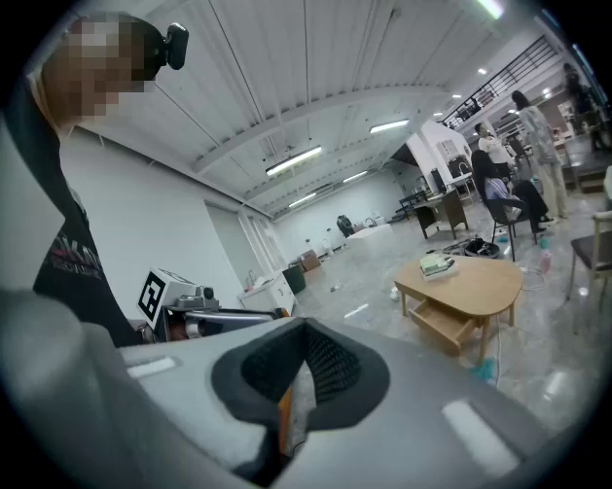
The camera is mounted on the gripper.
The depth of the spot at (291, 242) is 5.241 metres.
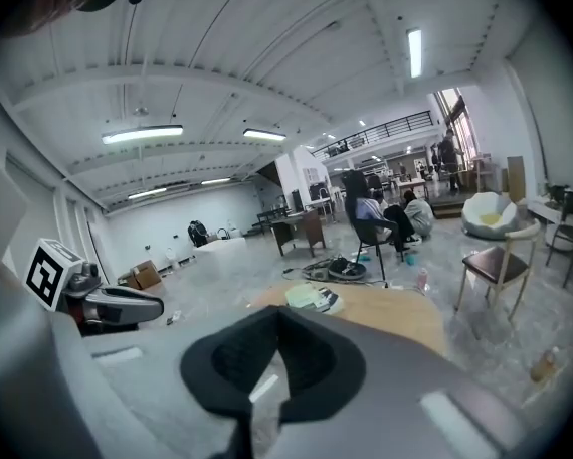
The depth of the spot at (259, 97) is 1.890 metres.
